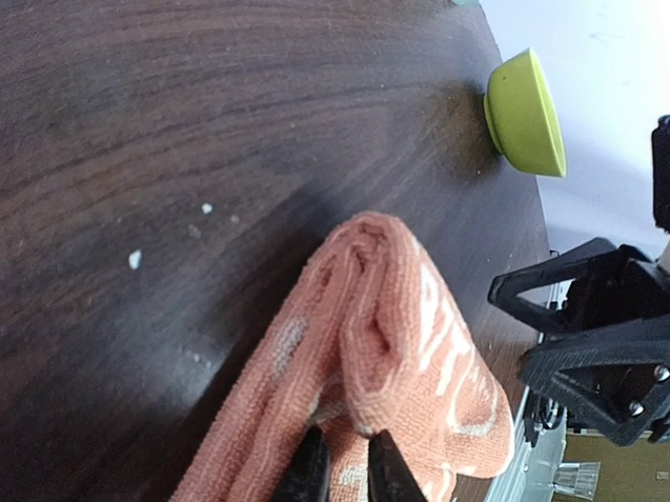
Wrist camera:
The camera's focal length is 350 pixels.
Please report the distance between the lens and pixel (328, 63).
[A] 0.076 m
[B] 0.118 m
B
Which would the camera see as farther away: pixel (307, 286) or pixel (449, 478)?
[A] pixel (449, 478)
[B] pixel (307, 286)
A
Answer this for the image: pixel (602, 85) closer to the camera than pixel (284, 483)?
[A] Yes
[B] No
B
